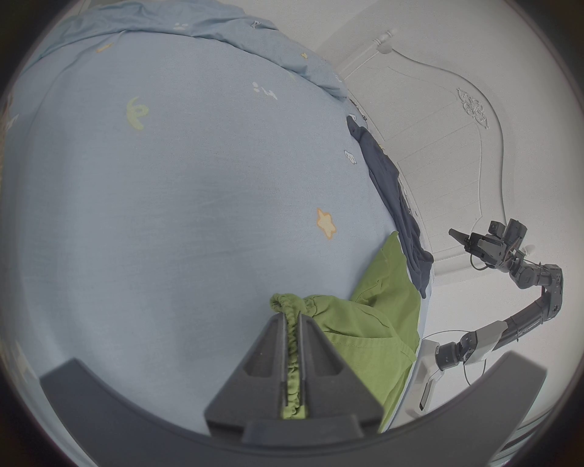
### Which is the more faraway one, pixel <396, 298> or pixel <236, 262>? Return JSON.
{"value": "pixel <396, 298>"}

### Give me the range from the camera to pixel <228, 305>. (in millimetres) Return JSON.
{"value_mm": 95}

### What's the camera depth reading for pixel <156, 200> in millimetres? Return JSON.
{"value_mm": 83}

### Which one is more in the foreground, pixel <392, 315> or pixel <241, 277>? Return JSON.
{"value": "pixel <241, 277>"}

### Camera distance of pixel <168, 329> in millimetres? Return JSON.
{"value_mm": 68}

